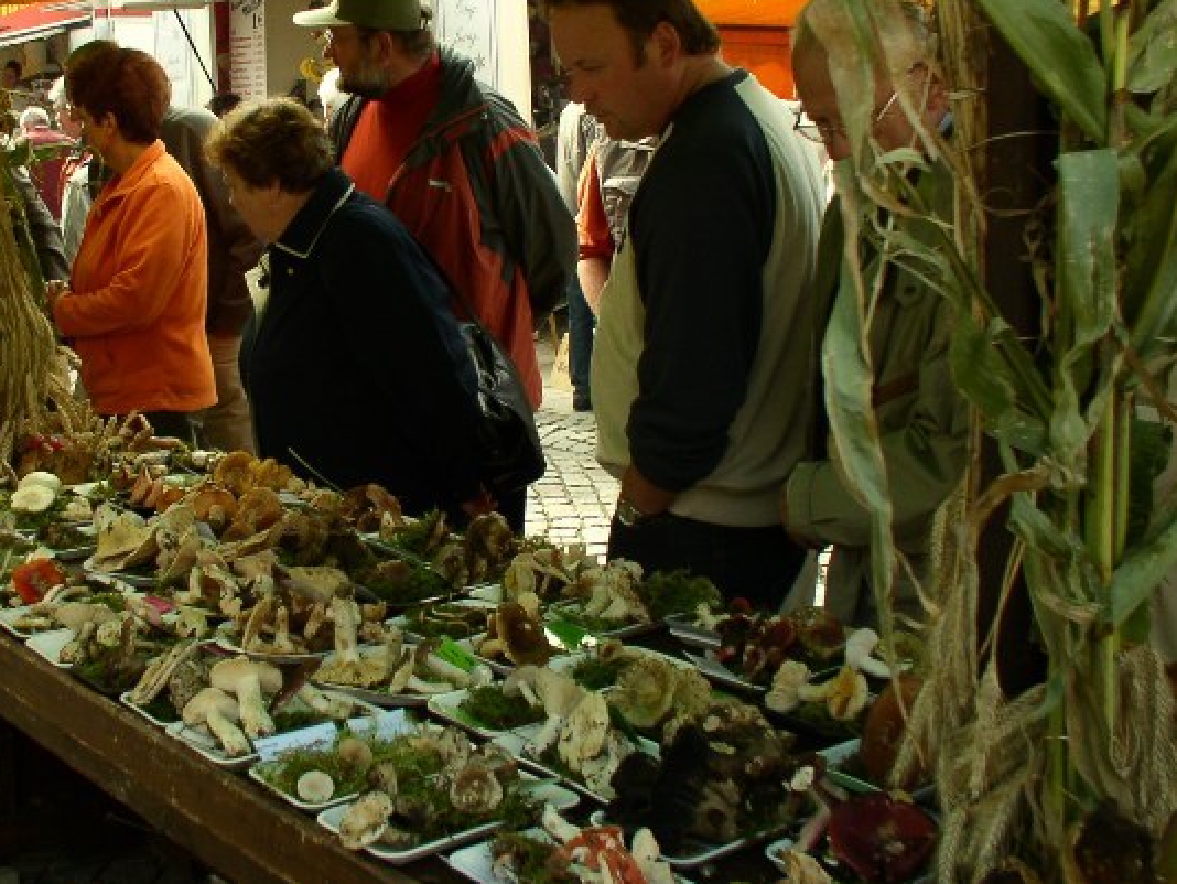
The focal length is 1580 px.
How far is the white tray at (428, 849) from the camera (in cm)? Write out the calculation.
Opposite edges: (324, 830), (576, 793)
Actual size ≈ 24.9 cm
Apparent size = sqrt((576 - 324)^2 + (830 - 793)^2) = 255 px
Distance = focal length * actual size / apparent size = 1580 * 24.9 / 255 = 154.3 cm
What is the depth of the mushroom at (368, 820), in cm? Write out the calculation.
Opposite edges: (338, 838), (392, 803)
Actual size ≈ 6.1 cm
Apparent size = sqrt((392 - 338)^2 + (838 - 803)^2) = 64 px
Distance = focal length * actual size / apparent size = 1580 * 6.1 / 64 = 150.6 cm
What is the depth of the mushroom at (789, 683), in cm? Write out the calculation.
Opposite edges: (801, 663), (780, 713)
Actual size ≈ 6.1 cm
Apparent size = sqrt((801 - 780)^2 + (713 - 663)^2) = 54 px
Distance = focal length * actual size / apparent size = 1580 * 6.1 / 54 = 178.5 cm
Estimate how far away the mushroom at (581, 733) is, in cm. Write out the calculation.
Opposite edges: (606, 702), (564, 763)
Actual size ≈ 7.8 cm
Apparent size = sqrt((606 - 564)^2 + (763 - 702)^2) = 74 px
Distance = focal length * actual size / apparent size = 1580 * 7.8 / 74 = 166.5 cm
